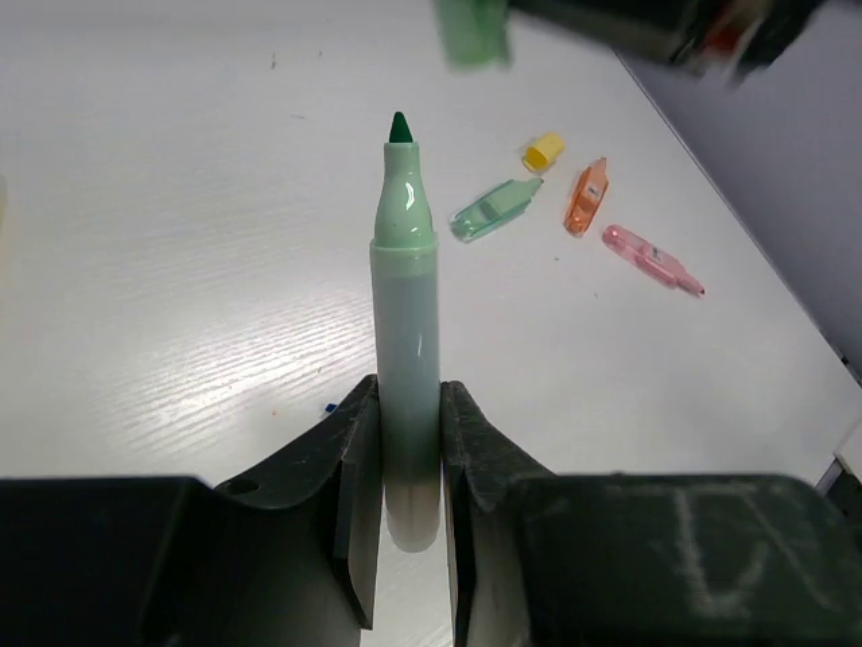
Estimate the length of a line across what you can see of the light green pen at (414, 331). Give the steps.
Physical size: about 1.3 cm
Opposite edges: (376, 332), (438, 331)
Size in pixels = sqrt((438 - 376)^2 + (332 - 331)^2) = 62 px
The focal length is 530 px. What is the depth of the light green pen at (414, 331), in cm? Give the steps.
Depth = focal length * physical size / size in pixels = 530 * 1.3 / 62 = 11.1 cm
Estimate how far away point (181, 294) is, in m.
0.290
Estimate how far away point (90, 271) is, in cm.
27.5
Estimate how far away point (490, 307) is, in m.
0.383
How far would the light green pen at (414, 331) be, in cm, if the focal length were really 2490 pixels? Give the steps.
Depth = focal length * physical size / size in pixels = 2490 * 1.3 / 62 = 52.2 cm
